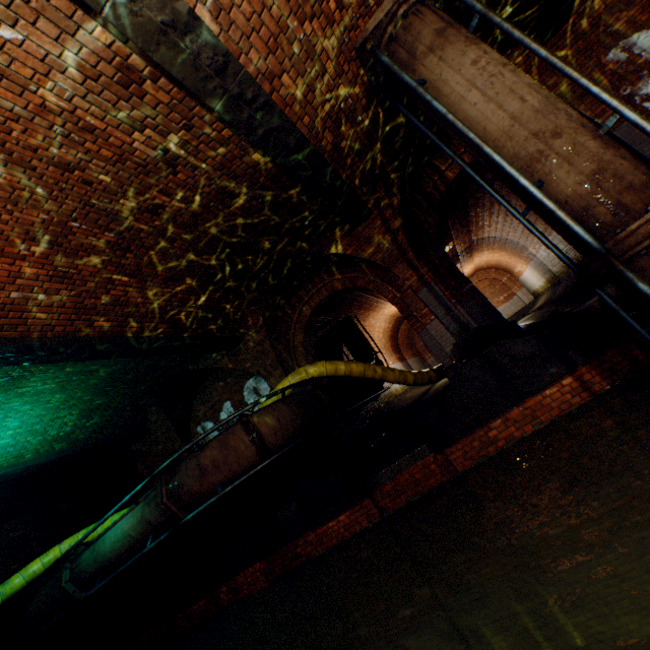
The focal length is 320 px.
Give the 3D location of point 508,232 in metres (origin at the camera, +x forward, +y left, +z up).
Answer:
(15.95, -9.00, 4.56)

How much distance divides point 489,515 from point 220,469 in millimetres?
4935

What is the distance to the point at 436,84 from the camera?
14.5 feet

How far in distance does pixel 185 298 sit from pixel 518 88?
6520mm

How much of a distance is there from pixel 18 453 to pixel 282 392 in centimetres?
671

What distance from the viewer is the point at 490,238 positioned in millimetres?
17344

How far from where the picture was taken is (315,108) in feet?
15.9

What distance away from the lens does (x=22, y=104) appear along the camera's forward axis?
3107mm

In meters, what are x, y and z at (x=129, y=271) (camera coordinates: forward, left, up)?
(5.56, 3.35, 0.91)

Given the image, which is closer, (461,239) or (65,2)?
(65,2)

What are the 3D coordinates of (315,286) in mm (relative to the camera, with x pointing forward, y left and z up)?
(9656, 287, 1132)

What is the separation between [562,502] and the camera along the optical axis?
206 inches

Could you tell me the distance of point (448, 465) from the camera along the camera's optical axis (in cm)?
615

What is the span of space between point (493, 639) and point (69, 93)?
390 inches

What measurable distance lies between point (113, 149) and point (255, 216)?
261 cm

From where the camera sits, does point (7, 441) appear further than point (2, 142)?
Yes

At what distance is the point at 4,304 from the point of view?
4527 mm

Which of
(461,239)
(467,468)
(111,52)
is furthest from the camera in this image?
(461,239)

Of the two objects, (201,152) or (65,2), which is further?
(201,152)

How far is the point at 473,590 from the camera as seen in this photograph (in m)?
5.91

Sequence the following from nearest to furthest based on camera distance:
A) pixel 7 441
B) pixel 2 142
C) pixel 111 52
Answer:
1. pixel 111 52
2. pixel 2 142
3. pixel 7 441

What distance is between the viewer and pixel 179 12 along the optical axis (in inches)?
115

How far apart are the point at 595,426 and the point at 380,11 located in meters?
6.82
